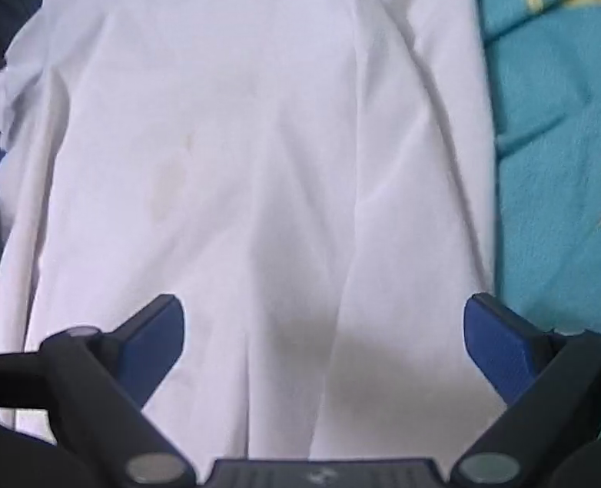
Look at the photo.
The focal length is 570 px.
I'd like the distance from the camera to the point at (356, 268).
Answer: approx. 201 mm
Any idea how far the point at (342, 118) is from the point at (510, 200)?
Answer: approx. 76 mm
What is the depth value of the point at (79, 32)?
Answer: approx. 403 mm
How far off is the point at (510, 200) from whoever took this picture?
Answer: approx. 201 mm
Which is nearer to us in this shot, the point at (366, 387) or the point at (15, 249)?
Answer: the point at (366, 387)
